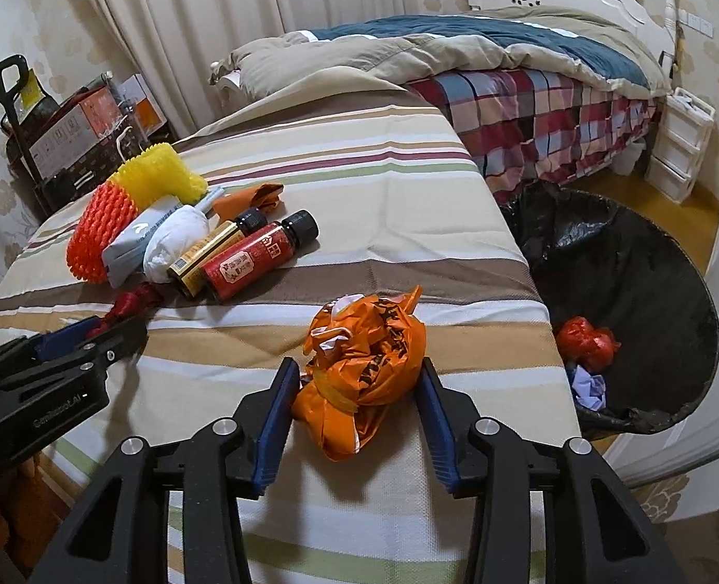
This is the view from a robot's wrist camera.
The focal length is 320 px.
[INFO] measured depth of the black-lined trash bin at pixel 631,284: 0.27 m
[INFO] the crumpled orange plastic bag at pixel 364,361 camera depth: 0.10 m
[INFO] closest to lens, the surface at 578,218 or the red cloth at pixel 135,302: the red cloth at pixel 135,302
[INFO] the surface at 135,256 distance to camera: 0.19 m
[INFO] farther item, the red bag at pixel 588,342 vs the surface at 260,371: the red bag at pixel 588,342
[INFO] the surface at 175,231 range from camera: 0.17 m
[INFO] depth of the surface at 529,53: 0.45 m
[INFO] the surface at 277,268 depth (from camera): 0.18 m
